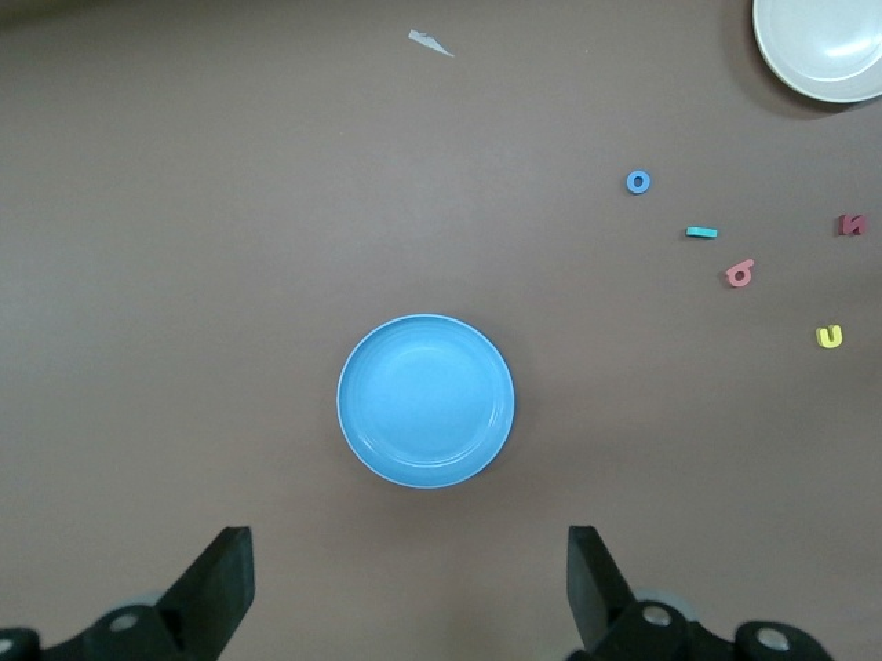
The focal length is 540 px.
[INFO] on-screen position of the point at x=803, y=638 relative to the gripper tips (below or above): Below.
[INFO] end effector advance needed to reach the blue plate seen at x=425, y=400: 445 millimeters.
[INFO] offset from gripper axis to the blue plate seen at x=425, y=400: Left by 13 millimeters; down by 50 millimeters.
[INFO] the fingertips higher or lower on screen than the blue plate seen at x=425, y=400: Lower.
